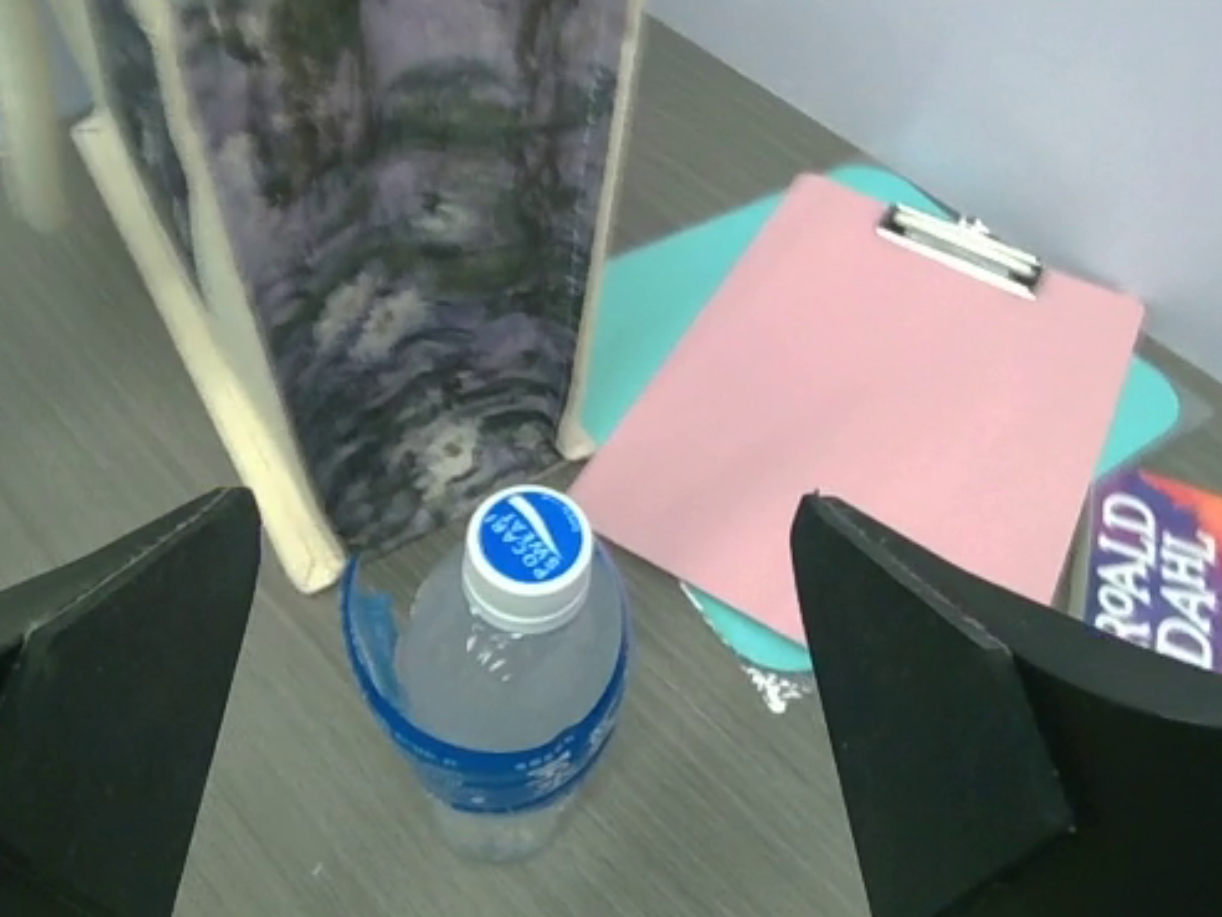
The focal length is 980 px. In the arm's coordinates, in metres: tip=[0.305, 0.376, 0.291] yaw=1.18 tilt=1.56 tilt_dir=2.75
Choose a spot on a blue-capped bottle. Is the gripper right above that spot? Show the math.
Blue-capped bottle: pixel (515, 642)
Going straight down, the gripper lands at: (494, 817)
Error right in the picture ~ 0.003 m
Error up in the picture ~ 0.023 m
Picture right, in the arm's axes = (cos(yaw), sin(yaw)) = (cos(1.18), sin(1.18)) = (0.381, 0.925)
Picture up, in the arm's axes = (-sin(yaw), cos(yaw)) = (-0.925, 0.381)
Move = error right * picture right + error up * picture up = 0.003 * (0.381, 0.925) + 0.023 * (-0.925, 0.381) = (-0.020, 0.012) m
New position = tip + move = (0.305, 0.376) + (-0.020, 0.012) = (0.285, 0.388) m
Distance to move = sqrt((-0.020)**2 + 0.012**2) = 0.023 m
Lined up (within 0.02 m)? 0.023 >= 0.02, so no
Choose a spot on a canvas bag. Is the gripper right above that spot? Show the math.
Canvas bag: pixel (348, 26)
Going straight down, the gripper lands at: (494, 817)
Error right in the picture ~ -0.049 m
Error up in the picture ~ 0.166 m
Picture right, in the arm's axes = (cos(yaw), sin(yaw)) = (cos(1.18), sin(1.18)) = (0.381, 0.925)
Picture up, in the arm's axes = (-sin(yaw), cos(yaw)) = (-0.925, 0.381)
Move = error right * picture right + error up * picture up = -0.049 * (0.381, 0.925) + 0.166 * (-0.925, 0.381) = (-0.172, 0.018) m
New position = tip + move = (0.305, 0.376) + (-0.172, 0.018) = (0.133, 0.394) m
Distance to move = sqrt((-0.172)**2 + 0.018**2) = 0.173 m
Lined up (within 0.02 m)? 0.173 >= 0.02, so no
